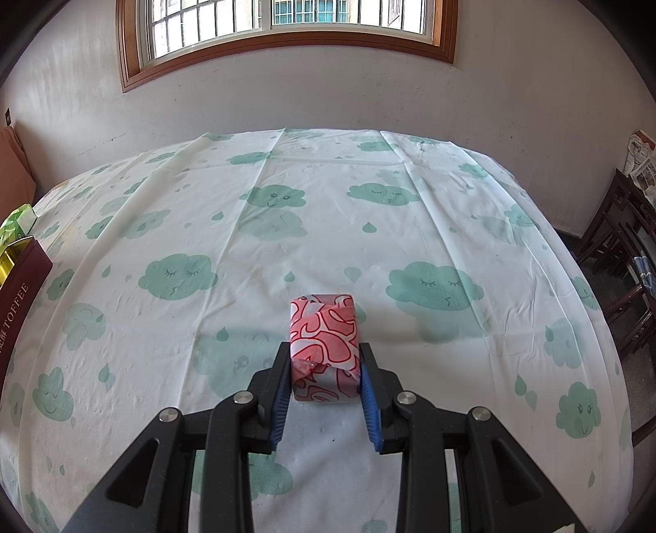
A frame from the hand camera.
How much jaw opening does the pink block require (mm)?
About 29 mm.
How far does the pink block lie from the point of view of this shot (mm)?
About 105 mm.
